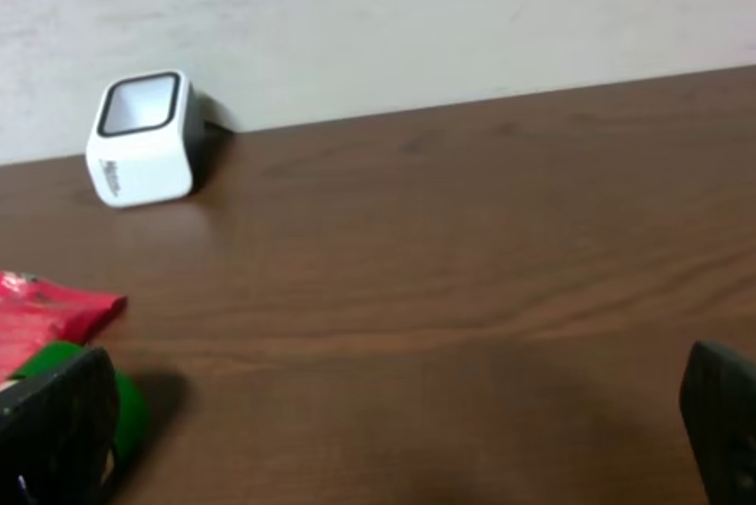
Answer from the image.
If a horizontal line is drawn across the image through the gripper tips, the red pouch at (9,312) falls above it.
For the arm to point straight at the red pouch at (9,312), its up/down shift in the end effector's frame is 14.0 centimetres down.
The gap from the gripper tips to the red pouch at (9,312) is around 34.8 centimetres.
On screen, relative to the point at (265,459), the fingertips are higher.
